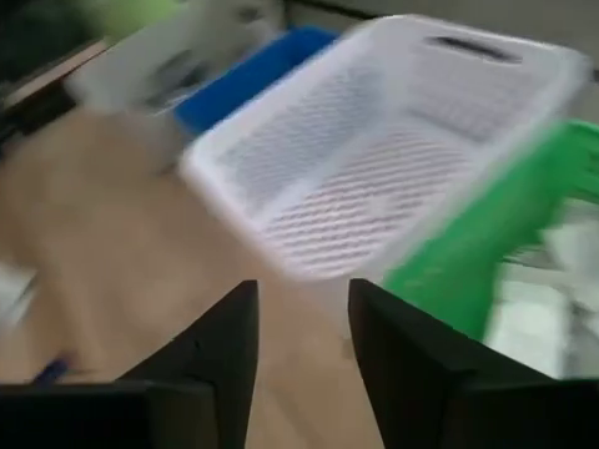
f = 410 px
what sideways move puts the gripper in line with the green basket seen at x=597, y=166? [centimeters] 17.0 cm right.
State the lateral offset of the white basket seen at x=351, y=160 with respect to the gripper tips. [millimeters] 55 mm right.
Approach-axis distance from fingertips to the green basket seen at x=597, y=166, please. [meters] 0.124 m.
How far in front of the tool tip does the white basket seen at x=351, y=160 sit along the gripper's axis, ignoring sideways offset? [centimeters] 23.3 cm.
